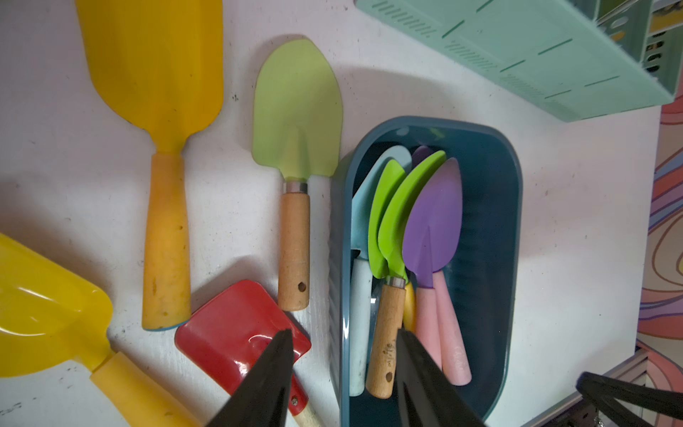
Operator: Find the distance between the spot at 389,167 and the camera.
Robot: 19.9 centimetres.
Operator: How far away from the viewer does the spot at 159,93 sit?
Robot: 15.4 centimetres.
Operator: What's the spatial distance between the spot at 308,312 and the spot at 59,311?
Robot: 15.7 centimetres.
Operator: farther from camera: the spot at 59,311 or the spot at 591,182?
Robot: The spot at 591,182.
